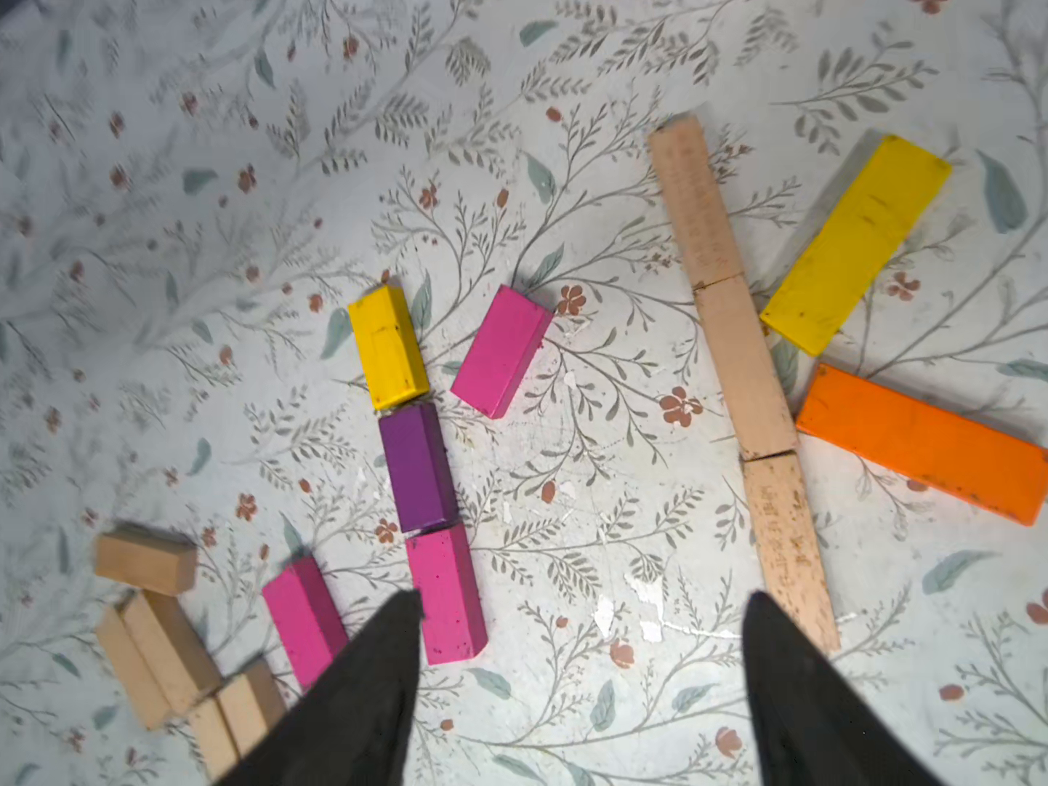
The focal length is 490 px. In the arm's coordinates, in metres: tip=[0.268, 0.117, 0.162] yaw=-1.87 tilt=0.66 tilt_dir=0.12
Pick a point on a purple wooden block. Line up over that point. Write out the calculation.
Purple wooden block: pixel (416, 456)
Going straight down, the gripper lands at: (682, 497)
Offset right in the image ≈ -0.140 m
Offset up in the image ≈ 0.014 m
Image right, in the arm's axes = (cos(yaw), sin(yaw)) = (cos(-1.87), sin(-1.87)) = (-0.295, -0.956)
Image up, in the arm's axes = (-sin(yaw), cos(yaw)) = (0.956, -0.295)
Move = offset right * image right + offset up * image up = -0.140 * (-0.295, -0.956) + 0.014 * (0.956, -0.295) = (0.055, 0.130) m
New position = tip + move = (0.268, 0.117) + (0.055, 0.130) = (0.323, 0.247) m
Length of the move = sqrt(0.055^2 + 0.130^2) = 0.141 m
Already lined up (within 0.02 m)? 0.141 >= 0.02, so no
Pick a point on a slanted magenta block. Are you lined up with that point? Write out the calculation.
Slanted magenta block: pixel (517, 321)
Going straight down, the gripper lands at: (682, 497)
Offset right in the image ≈ -0.080 m
Offset up in the image ≈ 0.081 m
Image right, in the arm's axes = (cos(yaw), sin(yaw)) = (cos(-1.87), sin(-1.87)) = (-0.295, -0.956)
Image up, in the arm's axes = (-sin(yaw), cos(yaw)) = (0.956, -0.295)
Move = offset right * image right + offset up * image up = -0.080 * (-0.295, -0.956) + 0.081 * (0.956, -0.295) = (0.101, 0.053) m
New position = tip + move = (0.268, 0.117) + (0.101, 0.053) = (0.369, 0.170) m
Length of the move = sqrt(0.101^2 + 0.053^2) = 0.114 m
Lined up (within 0.02 m)? 0.114 >= 0.02, so no
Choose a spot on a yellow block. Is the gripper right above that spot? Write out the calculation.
Yellow block: pixel (895, 187)
Going straight down, the gripper lands at: (682, 497)
Offset right in the image ≈ 0.094 m
Offset up in the image ≈ 0.125 m
Image right, in the arm's axes = (cos(yaw), sin(yaw)) = (cos(-1.87), sin(-1.87)) = (-0.295, -0.956)
Image up, in the arm's axes = (-sin(yaw), cos(yaw)) = (0.956, -0.295)
Move = offset right * image right + offset up * image up = 0.094 * (-0.295, -0.956) + 0.125 * (0.956, -0.295) = (0.092, -0.127) m
New position = tip + move = (0.268, 0.117) + (0.092, -0.127) = (0.360, -0.010) m
Length of the move = sqrt(0.092^2 + (-0.127)^2) = 0.157 m
Lined up (within 0.02 m)? 0.157 >= 0.02, so no
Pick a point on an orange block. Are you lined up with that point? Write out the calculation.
Orange block: pixel (929, 445)
Going straight down, the gripper lands at: (682, 497)
Offset right in the image ≈ 0.102 m
Offset up in the image ≈ 0.026 m
Image right, in the arm's axes = (cos(yaw), sin(yaw)) = (cos(-1.87), sin(-1.87)) = (-0.295, -0.956)
Image up, in the arm's axes = (-sin(yaw), cos(yaw)) = (0.956, -0.295)
Move = offset right * image right + offset up * image up = 0.102 * (-0.295, -0.956) + 0.026 * (0.956, -0.295) = (-0.005, -0.105) m
New position = tip + move = (0.268, 0.117) + (-0.005, -0.105) = (0.263, 0.012) m
Length of the move = sqrt((-0.005)^2 + (-0.105)^2) = 0.105 m
Lined up (within 0.02 m)? 0.105 >= 0.02, so no
